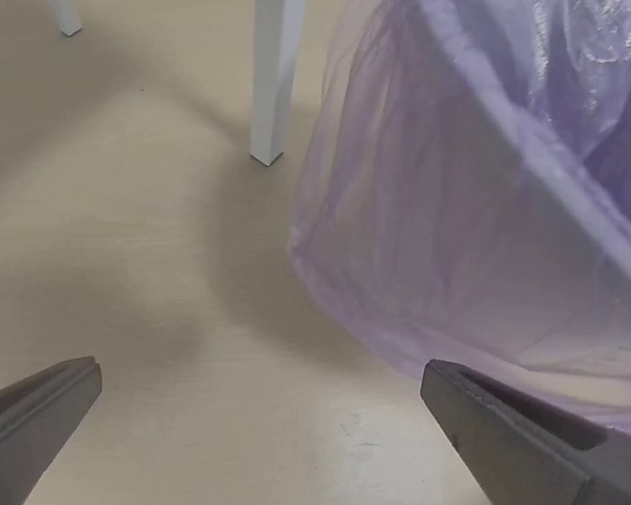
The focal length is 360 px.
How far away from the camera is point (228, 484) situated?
24.3cm

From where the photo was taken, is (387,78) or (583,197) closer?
(583,197)

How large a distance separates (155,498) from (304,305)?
193 millimetres

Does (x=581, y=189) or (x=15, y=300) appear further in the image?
(x=15, y=300)

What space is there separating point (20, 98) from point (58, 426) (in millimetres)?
460

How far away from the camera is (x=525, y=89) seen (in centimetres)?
13.9

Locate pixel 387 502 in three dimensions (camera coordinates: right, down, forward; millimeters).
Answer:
(62, 198, 259)

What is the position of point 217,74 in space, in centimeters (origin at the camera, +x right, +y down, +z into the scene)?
(-11.6, -21.5, 38.5)

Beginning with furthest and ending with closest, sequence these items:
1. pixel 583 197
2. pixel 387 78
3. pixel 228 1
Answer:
pixel 228 1 > pixel 387 78 > pixel 583 197

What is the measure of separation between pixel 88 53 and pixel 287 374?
46.5 centimetres

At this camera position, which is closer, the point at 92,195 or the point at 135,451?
the point at 135,451

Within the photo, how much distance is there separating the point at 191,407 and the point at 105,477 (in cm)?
8.9

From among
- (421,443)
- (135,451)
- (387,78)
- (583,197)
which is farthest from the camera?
(421,443)

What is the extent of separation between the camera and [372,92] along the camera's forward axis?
129 millimetres

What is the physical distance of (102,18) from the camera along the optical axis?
39.7cm

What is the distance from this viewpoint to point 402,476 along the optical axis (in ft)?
0.878

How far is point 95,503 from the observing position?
215mm

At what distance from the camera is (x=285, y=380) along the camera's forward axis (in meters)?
0.279

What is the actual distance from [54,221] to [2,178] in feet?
0.321

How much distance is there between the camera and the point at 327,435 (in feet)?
0.885

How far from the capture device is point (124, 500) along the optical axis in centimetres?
22.2

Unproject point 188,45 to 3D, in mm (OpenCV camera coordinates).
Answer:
(-164, -271, 398)

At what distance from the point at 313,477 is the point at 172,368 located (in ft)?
0.449
